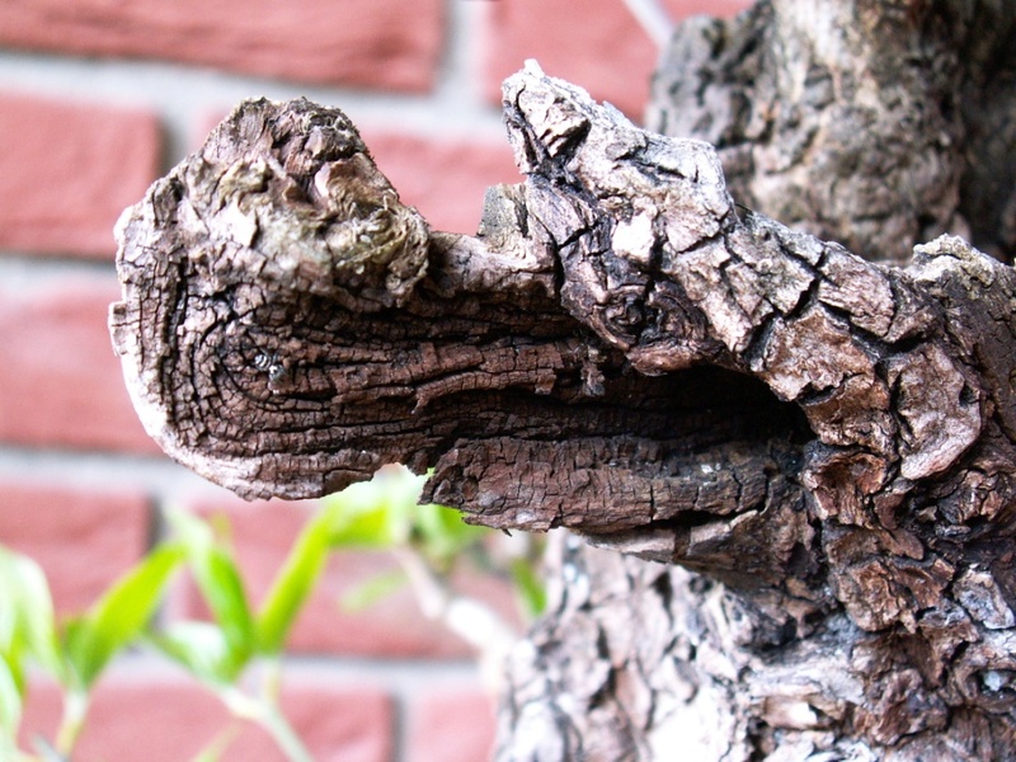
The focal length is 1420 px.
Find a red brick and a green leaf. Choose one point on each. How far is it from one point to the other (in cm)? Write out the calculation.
Red brick: at (325, 602), depth ≈ 58.6 cm
Green leaf: at (217, 583), depth ≈ 44.6 cm
Offset across the image ≈ 3.2 cm
Depth offset = 58.6 - 44.6 = 14.0 cm
Total distance = √(offset across the image² + depth offset²) = √(3.2² + 14.0²) = 14.4 cm
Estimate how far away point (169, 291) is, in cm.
30.2
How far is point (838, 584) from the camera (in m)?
0.331
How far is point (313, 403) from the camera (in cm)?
31.2
